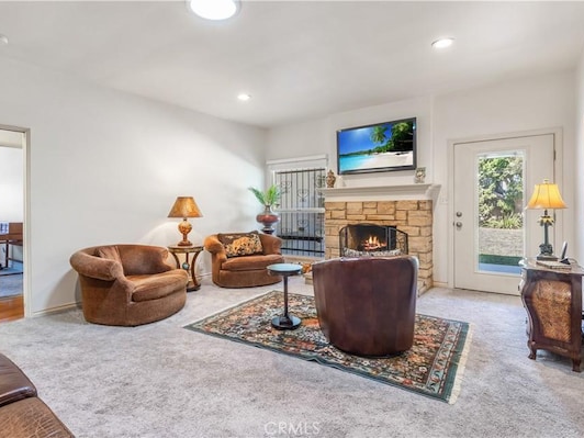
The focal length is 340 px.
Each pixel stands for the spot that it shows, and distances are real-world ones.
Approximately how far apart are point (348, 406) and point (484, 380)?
96 cm

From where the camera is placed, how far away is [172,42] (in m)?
2.96

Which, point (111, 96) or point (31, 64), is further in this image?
point (111, 96)

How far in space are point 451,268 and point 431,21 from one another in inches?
122

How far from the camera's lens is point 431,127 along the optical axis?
469cm

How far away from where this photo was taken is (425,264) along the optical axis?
4584 mm

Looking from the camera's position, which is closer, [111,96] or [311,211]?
[111,96]

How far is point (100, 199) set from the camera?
13.0ft

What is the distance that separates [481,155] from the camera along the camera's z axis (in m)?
4.45

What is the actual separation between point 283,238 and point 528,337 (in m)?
4.22

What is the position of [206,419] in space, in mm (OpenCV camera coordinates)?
(-452, 1060, 1783)

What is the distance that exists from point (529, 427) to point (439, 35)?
2.89 m

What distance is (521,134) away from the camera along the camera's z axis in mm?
4191

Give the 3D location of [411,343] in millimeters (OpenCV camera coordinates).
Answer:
(884, 927, 2618)

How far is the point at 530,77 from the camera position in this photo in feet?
13.5

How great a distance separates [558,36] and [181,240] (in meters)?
4.67

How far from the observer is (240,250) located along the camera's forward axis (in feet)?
16.4

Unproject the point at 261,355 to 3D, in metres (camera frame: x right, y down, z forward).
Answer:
(-0.23, 1.02, 2.56)

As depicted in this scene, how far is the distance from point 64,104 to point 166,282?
89.4 inches

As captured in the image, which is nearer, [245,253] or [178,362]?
[178,362]

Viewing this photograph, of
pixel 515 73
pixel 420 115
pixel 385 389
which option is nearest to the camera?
pixel 385 389

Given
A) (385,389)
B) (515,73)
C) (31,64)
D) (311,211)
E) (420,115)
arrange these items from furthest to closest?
(311,211), (420,115), (515,73), (31,64), (385,389)

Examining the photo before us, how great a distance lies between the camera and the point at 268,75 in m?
3.79
